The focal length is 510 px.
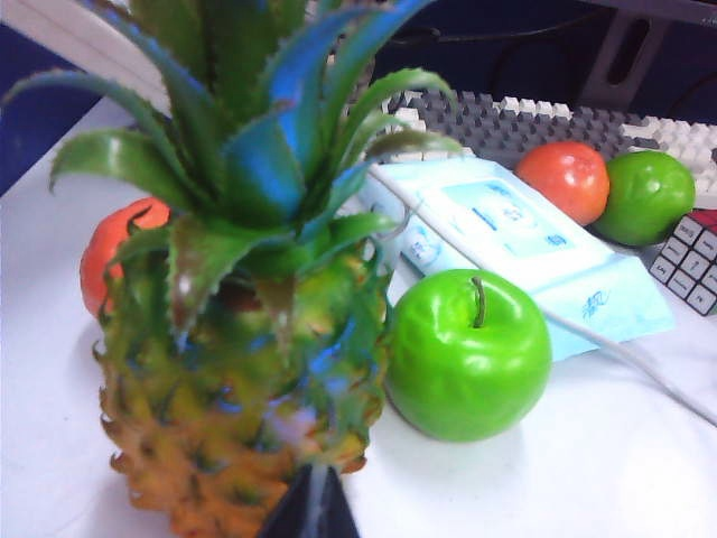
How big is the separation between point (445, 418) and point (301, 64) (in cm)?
17.8

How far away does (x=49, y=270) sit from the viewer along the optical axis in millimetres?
313

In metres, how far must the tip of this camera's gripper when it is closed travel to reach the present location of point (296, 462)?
0.058

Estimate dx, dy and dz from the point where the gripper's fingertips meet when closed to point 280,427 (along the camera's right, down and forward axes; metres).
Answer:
(-0.015, 0.005, 0.046)

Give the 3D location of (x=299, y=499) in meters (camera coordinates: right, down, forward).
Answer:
(-0.011, 0.038, 0.084)

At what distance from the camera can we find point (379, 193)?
38.4cm

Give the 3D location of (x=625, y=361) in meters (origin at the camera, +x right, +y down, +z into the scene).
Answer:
(0.166, 0.059, 0.329)

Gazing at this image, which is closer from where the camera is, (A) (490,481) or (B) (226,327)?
(B) (226,327)

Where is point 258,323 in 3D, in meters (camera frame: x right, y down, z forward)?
(-0.028, 0.014, 0.129)

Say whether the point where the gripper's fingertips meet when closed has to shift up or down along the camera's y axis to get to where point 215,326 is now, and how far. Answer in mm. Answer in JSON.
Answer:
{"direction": "up", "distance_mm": 24}

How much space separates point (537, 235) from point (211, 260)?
28.3 cm

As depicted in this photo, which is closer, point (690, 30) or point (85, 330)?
point (85, 330)

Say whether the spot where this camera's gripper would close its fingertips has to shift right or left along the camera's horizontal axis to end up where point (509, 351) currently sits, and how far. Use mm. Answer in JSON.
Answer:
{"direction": "right", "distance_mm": 71}

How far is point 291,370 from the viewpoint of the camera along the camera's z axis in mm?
134

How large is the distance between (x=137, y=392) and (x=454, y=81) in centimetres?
51.6

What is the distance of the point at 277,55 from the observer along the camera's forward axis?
0.095 meters

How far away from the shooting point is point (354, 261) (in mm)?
146

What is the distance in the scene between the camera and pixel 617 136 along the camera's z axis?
0.530 metres

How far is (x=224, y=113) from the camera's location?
0.103 meters

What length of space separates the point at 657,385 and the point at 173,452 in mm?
291

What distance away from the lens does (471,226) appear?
1.136ft

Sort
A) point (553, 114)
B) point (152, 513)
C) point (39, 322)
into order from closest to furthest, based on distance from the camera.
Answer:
point (152, 513)
point (39, 322)
point (553, 114)

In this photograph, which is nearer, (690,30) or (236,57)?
(236,57)

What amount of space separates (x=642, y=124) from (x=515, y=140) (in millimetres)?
180

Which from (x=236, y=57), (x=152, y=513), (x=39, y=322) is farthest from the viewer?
(x=39, y=322)

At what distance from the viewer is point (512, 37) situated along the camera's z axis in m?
0.548

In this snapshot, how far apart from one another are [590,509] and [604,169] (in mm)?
271
